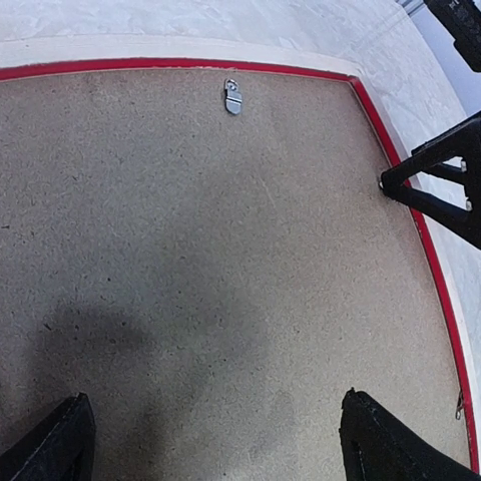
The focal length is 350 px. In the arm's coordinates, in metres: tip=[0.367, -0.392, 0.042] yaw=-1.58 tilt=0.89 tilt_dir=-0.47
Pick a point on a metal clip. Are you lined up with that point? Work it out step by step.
Metal clip: at (233, 97)
Spot straight below the gripper: (185, 407)
Gap right in the image ≈ 0.024 m
Gap up in the image ≈ 0.135 m
Image right, in the arm's axes = (cos(yaw), sin(yaw)) = (cos(-1.58), sin(-1.58)) = (-0.009, -1.000)
Image up, in the arm's axes = (-sin(yaw), cos(yaw)) = (1.000, -0.009)
Move = gap right * image right + gap up * image up = 0.024 * (-0.009, -1.000) + 0.135 * (1.000, -0.009) = (0.135, -0.025) m
New position = tip + move = (0.367, -0.392) + (0.135, -0.025) = (0.502, -0.417) m
Length of the move = sqrt(0.135^2 + (-0.025)^2) = 0.137 m
Lined up (within 0.02 m)? 0.137 >= 0.02, so no
